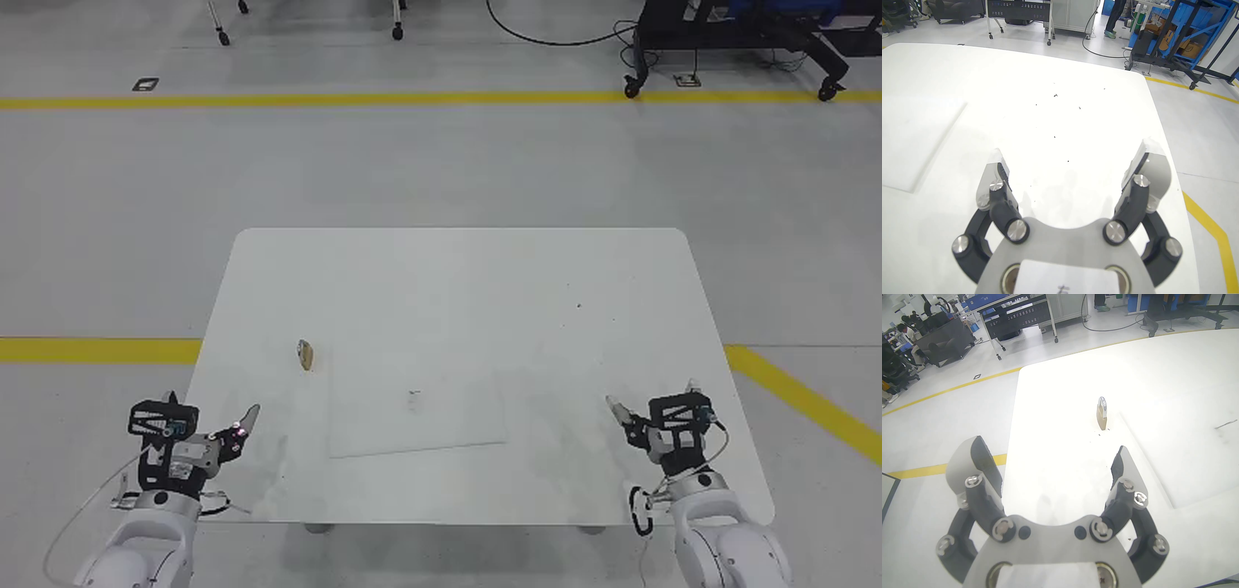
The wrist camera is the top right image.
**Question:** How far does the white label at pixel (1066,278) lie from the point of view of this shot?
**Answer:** 1.7in

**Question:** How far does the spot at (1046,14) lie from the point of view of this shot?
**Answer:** 77.4in

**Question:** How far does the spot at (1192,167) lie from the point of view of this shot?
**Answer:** 37.9in

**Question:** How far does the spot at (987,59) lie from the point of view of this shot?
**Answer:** 16.1in

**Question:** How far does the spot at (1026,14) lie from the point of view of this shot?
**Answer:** 78.2in

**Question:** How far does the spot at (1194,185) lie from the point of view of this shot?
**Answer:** 34.5in

